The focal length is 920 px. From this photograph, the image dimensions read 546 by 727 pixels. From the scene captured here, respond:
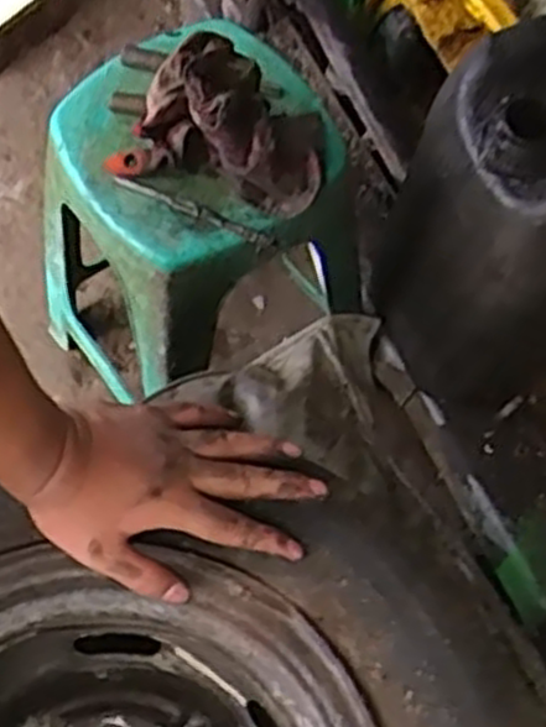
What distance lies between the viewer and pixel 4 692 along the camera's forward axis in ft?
1.875

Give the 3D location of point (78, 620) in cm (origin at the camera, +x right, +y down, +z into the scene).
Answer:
(-12.1, 16.0, 54.7)

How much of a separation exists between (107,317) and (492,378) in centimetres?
58.2

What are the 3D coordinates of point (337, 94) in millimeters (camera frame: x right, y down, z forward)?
(81, -344, 1251)

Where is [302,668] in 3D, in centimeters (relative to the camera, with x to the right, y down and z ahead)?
(1.7, 17.4, 50.8)

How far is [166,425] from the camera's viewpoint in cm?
52.5

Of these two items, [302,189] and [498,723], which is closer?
[498,723]

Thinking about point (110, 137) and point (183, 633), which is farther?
point (110, 137)

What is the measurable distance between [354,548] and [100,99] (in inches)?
21.53

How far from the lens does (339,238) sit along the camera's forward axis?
97.2cm

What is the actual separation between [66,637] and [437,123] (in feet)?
1.923

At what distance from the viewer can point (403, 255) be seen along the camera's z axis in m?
1.007

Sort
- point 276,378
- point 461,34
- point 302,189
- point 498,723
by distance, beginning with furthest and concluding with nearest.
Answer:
point 461,34
point 302,189
point 276,378
point 498,723

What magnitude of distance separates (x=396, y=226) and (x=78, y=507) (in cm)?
62.4

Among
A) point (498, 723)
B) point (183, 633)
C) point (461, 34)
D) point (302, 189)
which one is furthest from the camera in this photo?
point (461, 34)

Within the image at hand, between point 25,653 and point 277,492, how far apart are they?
0.205 meters

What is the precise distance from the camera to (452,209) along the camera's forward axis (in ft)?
2.945

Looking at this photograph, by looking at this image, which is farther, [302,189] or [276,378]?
[302,189]

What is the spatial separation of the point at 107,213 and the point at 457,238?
0.330m

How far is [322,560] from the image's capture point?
1.683ft

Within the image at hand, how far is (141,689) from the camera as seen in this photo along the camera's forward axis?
59.6 cm

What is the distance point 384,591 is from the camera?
50.9cm

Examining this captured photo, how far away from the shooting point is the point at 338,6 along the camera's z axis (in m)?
1.210
